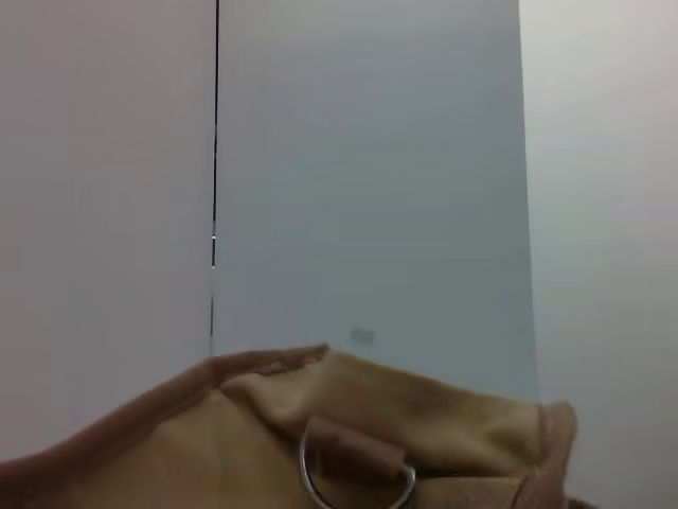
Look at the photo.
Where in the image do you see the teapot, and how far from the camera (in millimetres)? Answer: Not visible
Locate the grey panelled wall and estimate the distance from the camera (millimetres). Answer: (371,159), 845 millimetres
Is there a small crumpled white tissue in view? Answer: Nope
